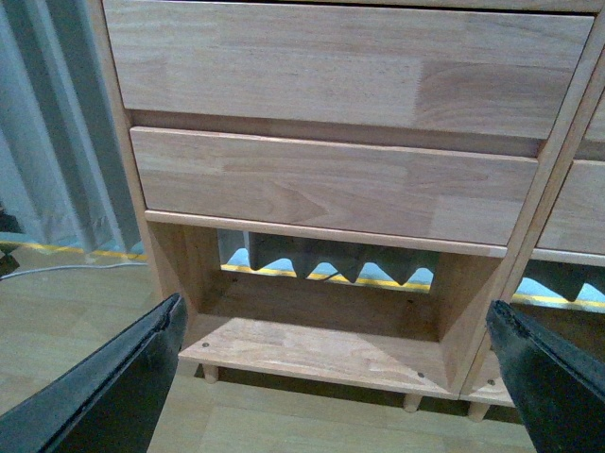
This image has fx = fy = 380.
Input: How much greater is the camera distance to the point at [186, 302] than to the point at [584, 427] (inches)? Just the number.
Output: 30
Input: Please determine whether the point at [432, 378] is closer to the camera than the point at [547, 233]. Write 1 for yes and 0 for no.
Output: 0
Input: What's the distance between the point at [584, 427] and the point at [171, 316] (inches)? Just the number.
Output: 4
